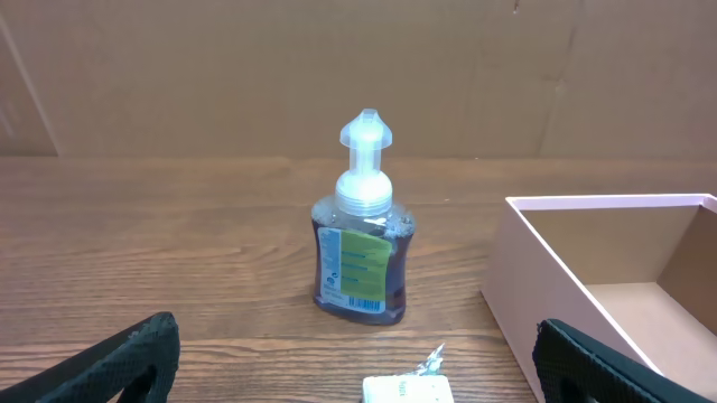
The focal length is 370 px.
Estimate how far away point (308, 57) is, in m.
0.532
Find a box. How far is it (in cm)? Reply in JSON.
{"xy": [603, 261], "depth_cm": 34.3}
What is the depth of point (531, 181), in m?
0.559
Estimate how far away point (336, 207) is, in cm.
26.8
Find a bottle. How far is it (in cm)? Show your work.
Pixel: (364, 227)
Endpoints: (312, 216), (411, 216)
Size in pixels = 411 - 312 = 99 px
Physical size ~ 7.5 cm
Distance from the camera = focal length * physical size / size in pixels = 370 * 7.5 / 99 = 28.0 cm
